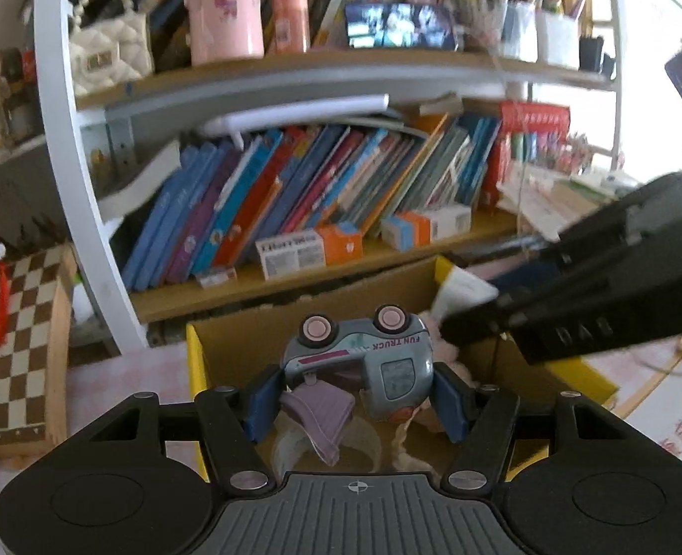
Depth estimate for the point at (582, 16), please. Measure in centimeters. 49.3 cm
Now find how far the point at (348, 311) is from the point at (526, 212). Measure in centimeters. 35.8 cm
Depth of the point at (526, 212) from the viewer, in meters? 0.516 m
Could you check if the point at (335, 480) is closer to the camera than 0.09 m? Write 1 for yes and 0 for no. 1
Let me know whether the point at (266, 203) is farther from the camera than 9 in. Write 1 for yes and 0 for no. 1
